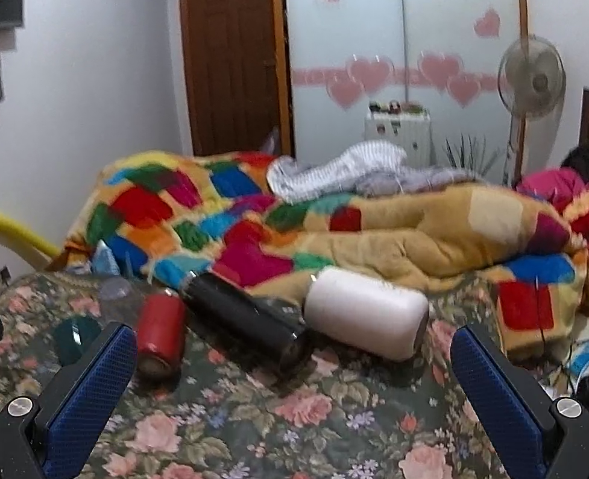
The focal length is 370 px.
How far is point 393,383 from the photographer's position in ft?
1.261

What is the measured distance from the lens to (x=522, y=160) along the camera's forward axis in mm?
2021

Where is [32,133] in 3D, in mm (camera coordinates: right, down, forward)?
(-1202, -475, 1350)

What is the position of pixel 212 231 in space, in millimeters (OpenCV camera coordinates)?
(-217, -21, 973)

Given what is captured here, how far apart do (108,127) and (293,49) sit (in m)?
1.209

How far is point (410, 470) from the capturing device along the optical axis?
28.7 cm

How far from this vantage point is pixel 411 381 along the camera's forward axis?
1.254 ft

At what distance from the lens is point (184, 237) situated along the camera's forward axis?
92.3 cm

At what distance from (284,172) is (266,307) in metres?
0.832

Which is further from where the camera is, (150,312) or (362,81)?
(362,81)

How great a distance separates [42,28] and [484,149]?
8.452 ft

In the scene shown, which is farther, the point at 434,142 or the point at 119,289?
the point at 434,142

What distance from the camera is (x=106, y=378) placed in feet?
0.302

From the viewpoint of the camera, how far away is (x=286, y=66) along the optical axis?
2052mm

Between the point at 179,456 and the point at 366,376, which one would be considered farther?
the point at 366,376

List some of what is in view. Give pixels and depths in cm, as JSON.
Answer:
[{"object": "red cup", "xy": [160, 328], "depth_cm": 41.3}, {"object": "patchwork quilt", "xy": [302, 230], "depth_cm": 92.2}, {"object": "green cup", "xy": [76, 338], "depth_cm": 38.3}]

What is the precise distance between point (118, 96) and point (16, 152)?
37.32 inches

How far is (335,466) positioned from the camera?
30.2cm
